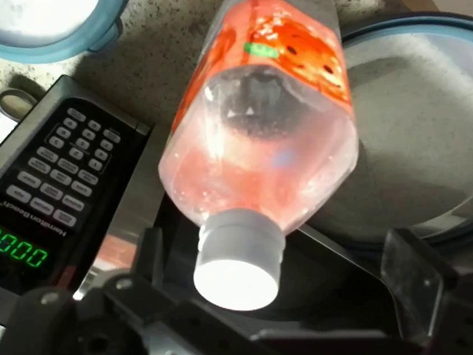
- Measured side to side, is the white cap larger than 69 mm? (Y/N)
= N
- Depth of the bottle from the viewer, in millimetres? No need to be exact. Number only.
= 164
